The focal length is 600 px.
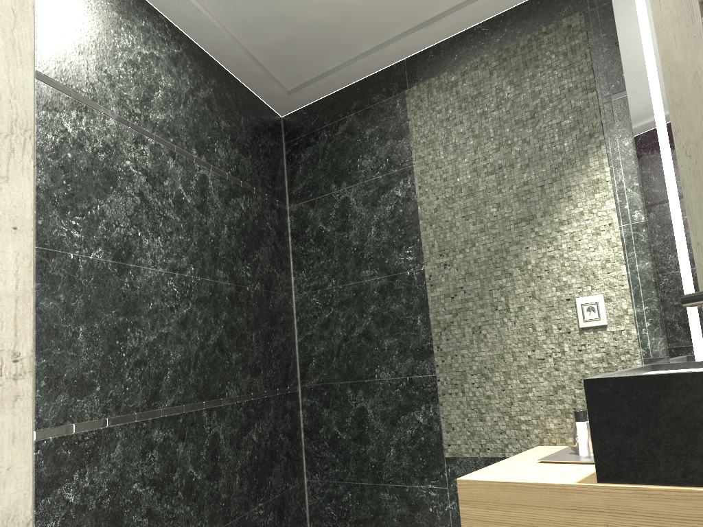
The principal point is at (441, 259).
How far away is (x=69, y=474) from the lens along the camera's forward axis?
185cm

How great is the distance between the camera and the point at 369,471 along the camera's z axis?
3254mm

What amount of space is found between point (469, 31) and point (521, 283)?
4.34 feet

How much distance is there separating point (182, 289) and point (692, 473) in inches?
81.6

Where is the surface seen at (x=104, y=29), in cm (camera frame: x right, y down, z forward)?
(-128, -87, 228)

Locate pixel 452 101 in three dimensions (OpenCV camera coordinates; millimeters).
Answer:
(59, -813, 3087)

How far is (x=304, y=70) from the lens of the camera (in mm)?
3383

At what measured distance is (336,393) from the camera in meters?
3.44

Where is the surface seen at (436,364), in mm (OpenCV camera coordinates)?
(-27, 532, 3038)

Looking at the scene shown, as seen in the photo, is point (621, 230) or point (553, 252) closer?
point (621, 230)

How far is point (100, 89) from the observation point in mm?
2215

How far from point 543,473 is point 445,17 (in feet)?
7.03

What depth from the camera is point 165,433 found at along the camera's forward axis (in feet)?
7.65

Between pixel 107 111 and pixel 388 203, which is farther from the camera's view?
pixel 388 203

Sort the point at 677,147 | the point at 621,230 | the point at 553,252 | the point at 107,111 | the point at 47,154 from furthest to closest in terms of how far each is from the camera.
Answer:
the point at 553,252 > the point at 621,230 > the point at 107,111 > the point at 47,154 > the point at 677,147

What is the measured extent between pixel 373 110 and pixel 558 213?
1329 millimetres

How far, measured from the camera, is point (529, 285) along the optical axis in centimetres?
275

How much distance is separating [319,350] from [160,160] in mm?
1474

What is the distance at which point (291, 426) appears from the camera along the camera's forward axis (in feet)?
11.3

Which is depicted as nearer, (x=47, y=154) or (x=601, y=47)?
(x=47, y=154)

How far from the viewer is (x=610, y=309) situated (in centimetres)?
252

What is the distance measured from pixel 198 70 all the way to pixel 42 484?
77.7 inches

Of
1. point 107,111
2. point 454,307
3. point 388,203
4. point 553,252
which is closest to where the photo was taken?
point 107,111
